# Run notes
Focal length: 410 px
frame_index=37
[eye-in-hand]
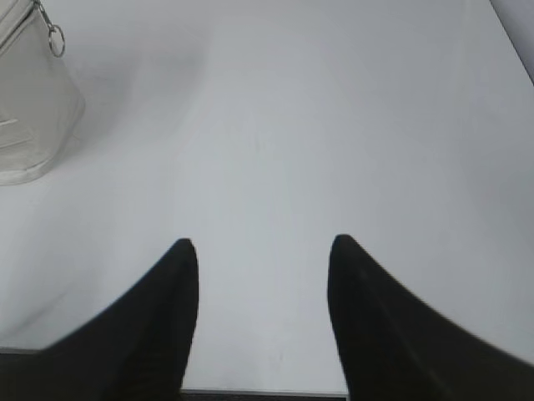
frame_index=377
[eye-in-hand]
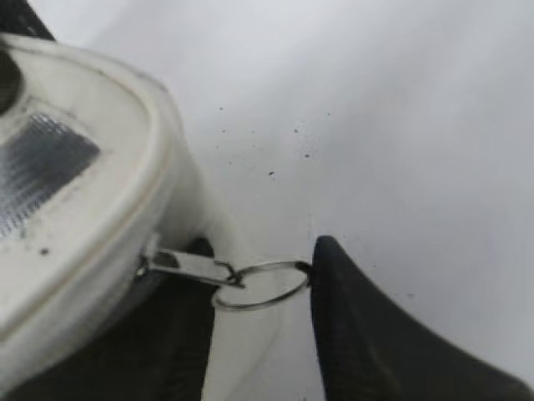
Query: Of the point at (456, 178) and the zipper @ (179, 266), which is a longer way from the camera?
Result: point at (456, 178)
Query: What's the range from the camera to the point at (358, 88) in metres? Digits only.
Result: 0.192
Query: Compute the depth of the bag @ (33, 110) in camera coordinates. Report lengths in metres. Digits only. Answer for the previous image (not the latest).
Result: 0.379
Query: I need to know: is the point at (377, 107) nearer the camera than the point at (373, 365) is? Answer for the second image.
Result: no
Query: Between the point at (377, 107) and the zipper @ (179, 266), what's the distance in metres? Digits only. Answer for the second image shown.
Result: 0.125
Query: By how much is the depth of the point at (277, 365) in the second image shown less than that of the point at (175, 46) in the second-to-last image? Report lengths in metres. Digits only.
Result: 0.404
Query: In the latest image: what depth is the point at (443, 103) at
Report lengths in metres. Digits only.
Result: 0.179
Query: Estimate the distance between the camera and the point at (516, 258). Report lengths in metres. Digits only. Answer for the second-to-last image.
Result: 0.363
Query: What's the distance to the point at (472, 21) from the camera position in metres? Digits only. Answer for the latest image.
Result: 0.191
